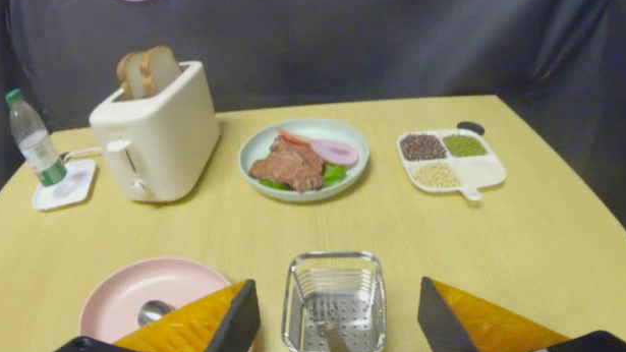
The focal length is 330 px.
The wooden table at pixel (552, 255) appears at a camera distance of 12.9 in.
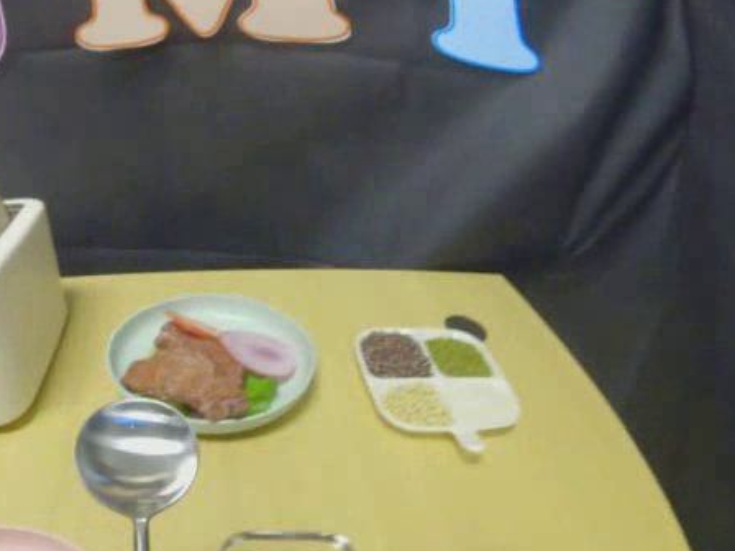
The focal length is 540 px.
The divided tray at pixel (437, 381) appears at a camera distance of 20.9 in.
